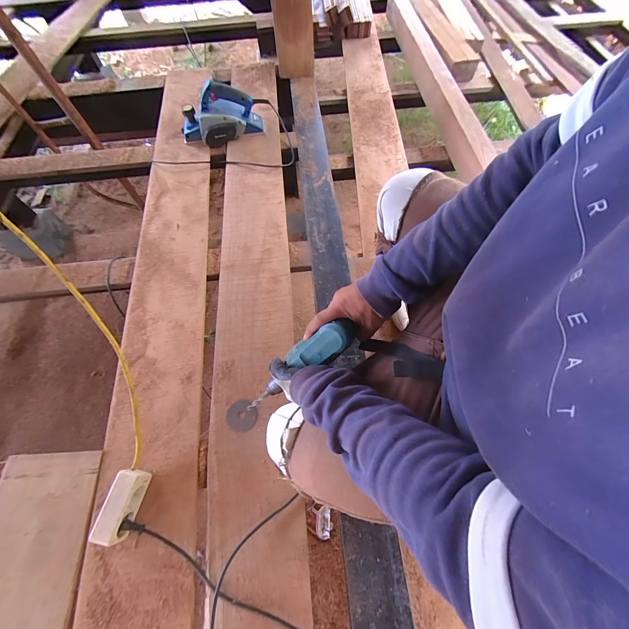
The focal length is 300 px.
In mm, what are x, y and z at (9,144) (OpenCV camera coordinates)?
(-1457, -813, 1425)

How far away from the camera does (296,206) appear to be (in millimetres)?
1880

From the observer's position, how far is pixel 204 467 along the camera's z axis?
58.9 cm

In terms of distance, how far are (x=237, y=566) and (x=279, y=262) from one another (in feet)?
2.100

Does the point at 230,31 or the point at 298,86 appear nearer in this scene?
the point at 298,86

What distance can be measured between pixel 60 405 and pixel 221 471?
5.424ft

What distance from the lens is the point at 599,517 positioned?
127mm

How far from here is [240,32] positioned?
1.641 m

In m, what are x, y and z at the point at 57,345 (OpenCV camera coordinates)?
(-1.638, 0.195, 1.902)

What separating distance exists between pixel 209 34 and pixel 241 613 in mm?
2503

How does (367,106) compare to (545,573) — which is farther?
(367,106)

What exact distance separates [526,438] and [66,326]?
8.176 ft

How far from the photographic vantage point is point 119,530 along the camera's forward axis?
51.9 cm

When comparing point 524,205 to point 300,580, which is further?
point 300,580

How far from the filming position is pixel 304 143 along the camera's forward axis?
104.8 cm

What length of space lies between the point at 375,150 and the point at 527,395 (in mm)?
1191

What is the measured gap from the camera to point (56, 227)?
84.14 inches

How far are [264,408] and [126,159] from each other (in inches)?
42.16

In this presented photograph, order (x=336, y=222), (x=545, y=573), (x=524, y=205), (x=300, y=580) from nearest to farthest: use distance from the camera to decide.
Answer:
(x=545, y=573) → (x=524, y=205) → (x=300, y=580) → (x=336, y=222)

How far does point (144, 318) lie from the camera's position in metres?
0.748

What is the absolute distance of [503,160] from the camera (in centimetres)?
34.7

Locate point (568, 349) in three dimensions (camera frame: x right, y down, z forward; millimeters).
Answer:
(152, 21, 179)

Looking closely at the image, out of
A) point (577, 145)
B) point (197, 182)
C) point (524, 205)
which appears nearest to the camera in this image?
point (577, 145)
